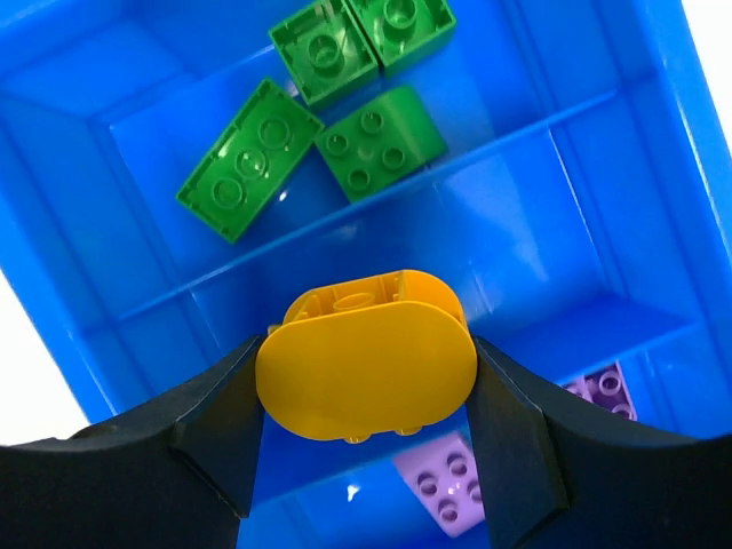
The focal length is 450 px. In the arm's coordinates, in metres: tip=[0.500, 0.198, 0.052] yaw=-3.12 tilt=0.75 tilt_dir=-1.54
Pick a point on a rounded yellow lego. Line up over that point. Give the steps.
Rounded yellow lego: at (366, 379)
Spot straight below the gripper: (365, 345)
Error right in the image ≈ 0.000 m
Error up in the image ≈ -0.001 m
Image right, in the arm's axes = (cos(yaw), sin(yaw)) = (cos(-3.12), sin(-3.12)) = (-1.000, -0.022)
Image up, in the arm's axes = (-sin(yaw), cos(yaw)) = (0.022, -1.000)
Move = error right * image right + error up * image up = 0.000 * (-1.000, -0.022) + (-0.001) * (0.022, -1.000) = (0.000, 0.001) m
New position = tip + move = (0.500, 0.198) + (0.000, 0.001) = (0.500, 0.199) m
Length of the move = sqrt(0.000^2 + 0.001^2) = 0.001 m
Lined up to begin with (within 0.02 m)? 0.001 < 0.02, so yes
